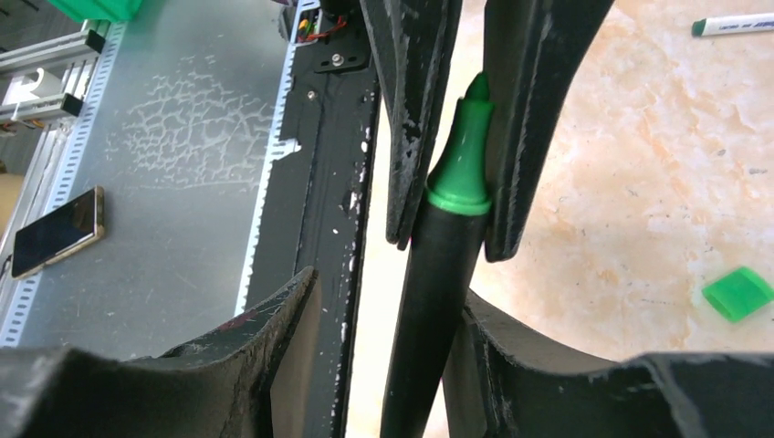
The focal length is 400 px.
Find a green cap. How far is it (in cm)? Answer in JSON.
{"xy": [458, 193], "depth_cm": 7.8}
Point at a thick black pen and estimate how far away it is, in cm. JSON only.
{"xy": [450, 227], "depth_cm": 7.8}
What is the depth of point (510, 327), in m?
0.090
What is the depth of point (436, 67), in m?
0.066
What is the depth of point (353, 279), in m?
0.379
